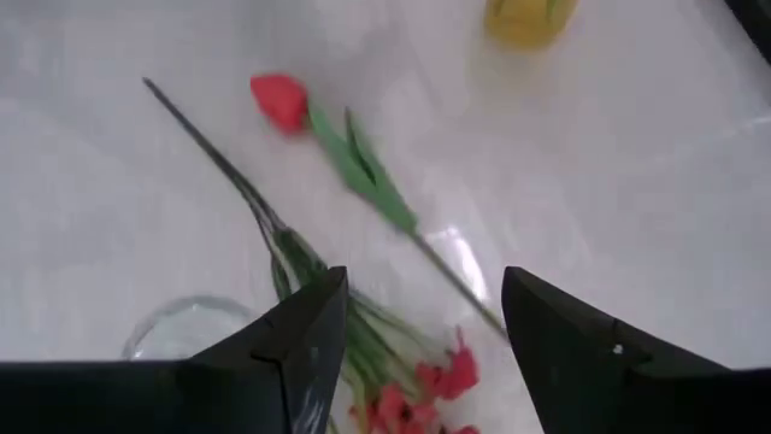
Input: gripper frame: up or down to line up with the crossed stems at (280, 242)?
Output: down
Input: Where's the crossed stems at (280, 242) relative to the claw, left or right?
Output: left
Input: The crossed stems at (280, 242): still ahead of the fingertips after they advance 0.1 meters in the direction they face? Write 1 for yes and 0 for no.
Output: 1
